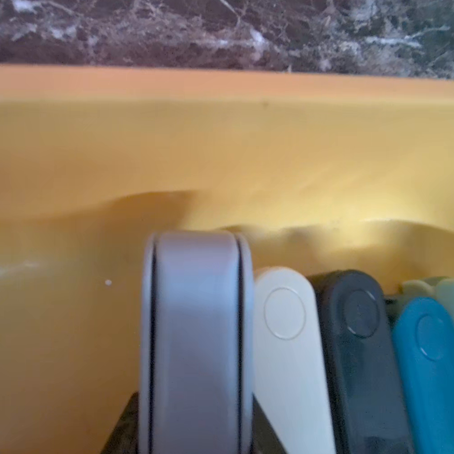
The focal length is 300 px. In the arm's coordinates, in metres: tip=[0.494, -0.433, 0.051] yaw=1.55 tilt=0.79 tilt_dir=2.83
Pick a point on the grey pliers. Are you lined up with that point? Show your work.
Grey pliers: at (195, 348)
Where the gripper would land if it went straight down: (191, 406)
Gap right in the picture ≈ -0.007 m
Gap up in the picture ≈ 0.018 m
Picture right, in the arm's axes = (cos(yaw), sin(yaw)) = (cos(1.55), sin(1.55)) = (0.021, 1.000)
Picture up, in the arm's axes = (-sin(yaw), cos(yaw)) = (-1.000, 0.021)
Move = gap right × picture right + gap up × picture up = -0.007 × (0.021, 1.000) + 0.018 × (-1.000, 0.021) = (-0.018, -0.007) m
Goal = tip + move = (0.494, -0.433) + (-0.018, -0.007) = (0.476, -0.440) m
Length of the move = √((-0.018)² + (-0.007)²) = 0.019 m
Lined up (within 0.02 m)? 0.019 < 0.02, so yes
